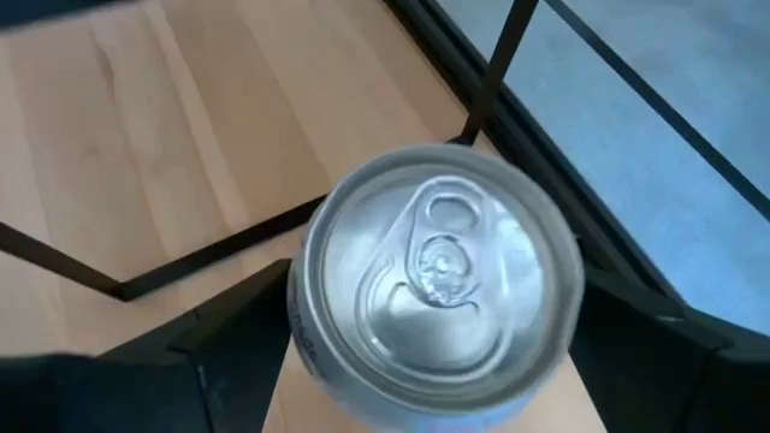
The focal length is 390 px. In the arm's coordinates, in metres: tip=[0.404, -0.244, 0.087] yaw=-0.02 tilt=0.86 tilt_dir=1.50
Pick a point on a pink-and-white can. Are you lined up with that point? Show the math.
Pink-and-white can: at (439, 260)
Where the gripper would land, going straight down: (422, 282)
Offset right in the picture ≈ 0.000 m
Offset up in the picture ≈ -0.004 m
Picture right, in the arm's axes = (cos(yaw), sin(yaw)) = (cos(-0.02), sin(-0.02)) = (1.000, -0.020)
Picture up, in the arm's axes = (-sin(yaw), cos(yaw)) = (0.020, 1.000)
Move = offset right × picture right + offset up × picture up = 0.000 × (1.000, -0.020) + (-0.004) × (0.020, 1.000) = (0.000, -0.004) m
New position = tip + move = (0.404, -0.244) + (0.000, -0.004) = (0.404, -0.248) m
Length of the move = √(0.000² + (-0.004)²) = 0.004 m
Lined up (within 0.02 m)? 0.004 < 0.02, so yes
